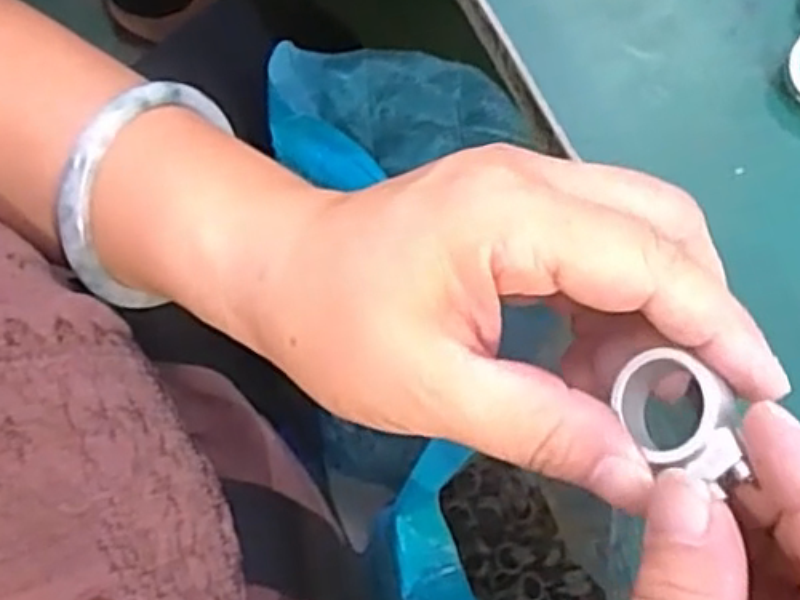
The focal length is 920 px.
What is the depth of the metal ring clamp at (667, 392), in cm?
20.1
